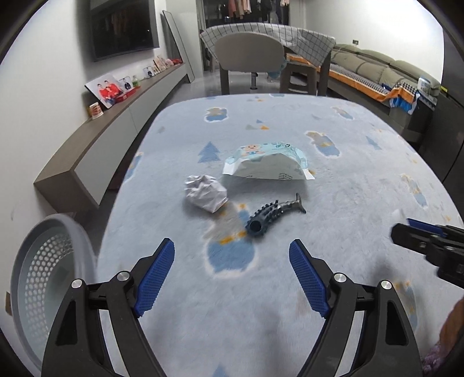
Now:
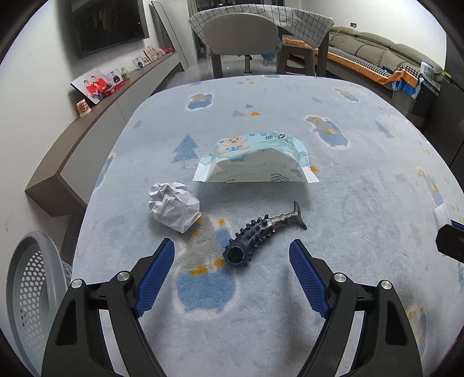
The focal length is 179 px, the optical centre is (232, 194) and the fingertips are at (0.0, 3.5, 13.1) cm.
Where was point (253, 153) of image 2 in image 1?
[268, 156]
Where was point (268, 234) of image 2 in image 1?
[278, 214]
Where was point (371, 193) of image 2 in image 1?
[357, 191]
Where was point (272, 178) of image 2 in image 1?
[279, 177]
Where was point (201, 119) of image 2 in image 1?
[219, 130]
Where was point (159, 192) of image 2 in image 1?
[196, 181]
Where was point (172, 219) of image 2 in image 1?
[206, 201]
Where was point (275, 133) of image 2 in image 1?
[283, 143]
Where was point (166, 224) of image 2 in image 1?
[200, 205]
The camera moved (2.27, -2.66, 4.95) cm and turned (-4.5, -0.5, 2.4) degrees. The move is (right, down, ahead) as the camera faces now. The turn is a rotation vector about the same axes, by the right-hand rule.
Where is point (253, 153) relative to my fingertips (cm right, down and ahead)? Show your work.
Match in image 1: (268, 156)
Lens distortion: small
With the camera's turn undone = (268, 156) rotated by (4.5, 0.5, -2.4) degrees = (268, 139)
Parallax in x = 268 - 253 = 15 px
Pixels from centre = 268 - 232 = 36 px
Depth = (focal length * move right - pixels from centre * move ahead) / parallax = (179 * 2.27 - 36 * 4.95) / 15 = (406.33 - 178.2) / 15 = 228.13 / 15 = 15.2 cm
Right of the camera: about 1.9 cm
Down from the camera: about -3.6 cm
From the fingertips = (right, down, depth) - fingertips = (1.9, -3.6, 15.2) - (0.0, 3.5, 13.1) = (1.9, -7.1, 2.1) cm
Between the fingers? no
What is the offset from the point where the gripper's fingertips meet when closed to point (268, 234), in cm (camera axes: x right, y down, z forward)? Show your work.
Match in image 1: (278, 214)
Lens distortion: small
With the camera's turn undone = (278, 214) rotated by (4.5, 0.5, -2.4) degrees = (280, 198)
Parallax in y = 198 - 234 = -36 px
Pixels from centre = 198 - 194 = 4 px
Depth = (focal length * move down - pixels from centre * move ahead) / parallax = (179 * (-2.66) - 4 * 4.95) / (-36) = (-476.14 - 19.8) / (-36) = -495.94 / (-36) = 13.8 cm
Right of the camera: about 2.9 cm
Down from the camera: about 3.2 cm
From the fingertips = (right, down, depth) - fingertips = (2.9, 3.2, 13.8) - (0.0, 3.5, 13.1) = (2.9, -0.3, 0.7) cm
Between the fingers? maybe
